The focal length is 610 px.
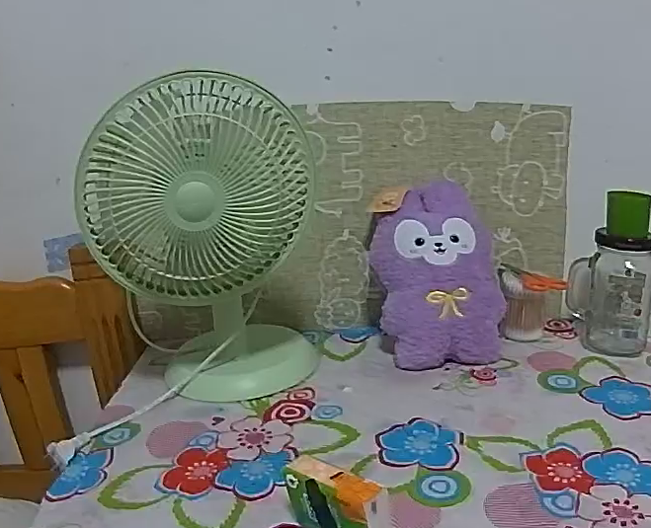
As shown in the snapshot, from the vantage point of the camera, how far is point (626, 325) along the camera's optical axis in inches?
24.73

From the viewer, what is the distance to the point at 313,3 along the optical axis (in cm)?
69.0

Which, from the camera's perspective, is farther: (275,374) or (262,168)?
(275,374)

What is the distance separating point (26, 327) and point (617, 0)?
2.880 ft

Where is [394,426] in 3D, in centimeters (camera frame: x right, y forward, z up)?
(6.1, 53.1, -14.6)

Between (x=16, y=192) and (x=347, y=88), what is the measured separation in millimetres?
449

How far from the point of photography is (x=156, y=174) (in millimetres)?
511

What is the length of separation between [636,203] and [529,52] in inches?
9.25

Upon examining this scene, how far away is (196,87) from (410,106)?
30.6 cm

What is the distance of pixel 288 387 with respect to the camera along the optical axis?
626 millimetres

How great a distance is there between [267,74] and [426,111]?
0.644ft

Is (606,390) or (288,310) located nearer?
(606,390)

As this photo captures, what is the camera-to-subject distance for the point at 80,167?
1.684 ft

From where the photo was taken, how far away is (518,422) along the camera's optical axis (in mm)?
517

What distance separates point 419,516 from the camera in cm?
40.3

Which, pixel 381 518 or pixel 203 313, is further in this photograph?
pixel 203 313

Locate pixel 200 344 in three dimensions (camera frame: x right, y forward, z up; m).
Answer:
(-0.147, 0.694, -0.091)

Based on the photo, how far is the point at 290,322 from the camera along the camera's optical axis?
788 millimetres

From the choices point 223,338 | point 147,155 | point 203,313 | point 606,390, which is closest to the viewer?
point 147,155

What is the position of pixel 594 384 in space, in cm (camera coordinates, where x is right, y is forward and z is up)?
(27.7, 57.7, -12.0)

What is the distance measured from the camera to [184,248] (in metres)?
0.527

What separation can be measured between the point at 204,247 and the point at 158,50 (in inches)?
12.57

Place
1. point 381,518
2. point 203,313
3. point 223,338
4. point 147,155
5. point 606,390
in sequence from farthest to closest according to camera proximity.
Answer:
1. point 203,313
2. point 223,338
3. point 606,390
4. point 147,155
5. point 381,518
